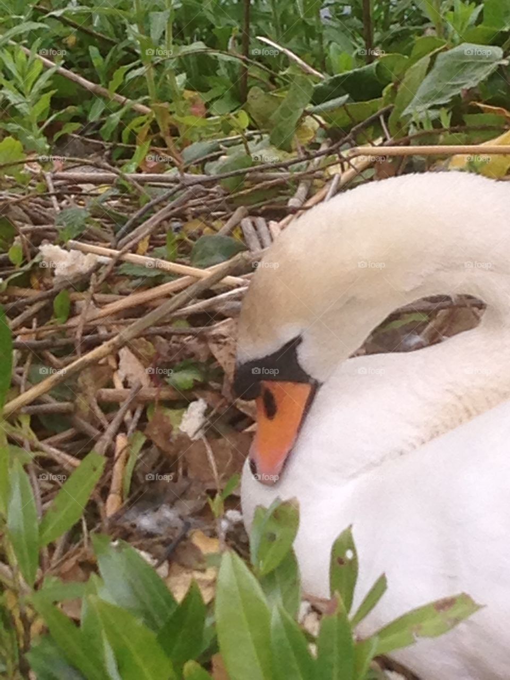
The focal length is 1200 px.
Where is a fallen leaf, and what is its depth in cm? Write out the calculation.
Location: (222, 456)
Edge pixels: (187, 473), (251, 441)
Span in pixels = √((251 − 187)² + (473 − 441)²) = 72 px
True span ≈ 6.0 cm
Distance = focal length × true span / span in pixels = 1200 × 6.0 / 72 = 100.0 cm
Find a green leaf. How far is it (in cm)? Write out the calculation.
Location: (23, 523)
Edge pixels: (16, 460), (30, 585)
Span in pixels = √((30 − 16)² + (585 − 460)²) = 126 px
True span ≈ 7.6 cm
Distance = focal length × true span / span in pixels = 1200 × 7.6 / 126 = 72.4 cm
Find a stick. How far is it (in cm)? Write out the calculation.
Location: (152, 262)
Edge pixels: (67, 243), (244, 283)
Span in pixels = √((244 − 67)² + (283 − 243)²) = 181 px
True span ≈ 16.4 cm
Distance = focal length × true span / span in pixels = 1200 × 16.4 / 181 = 108.7 cm
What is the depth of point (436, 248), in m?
0.916
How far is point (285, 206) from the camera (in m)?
1.160
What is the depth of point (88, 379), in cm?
104.5
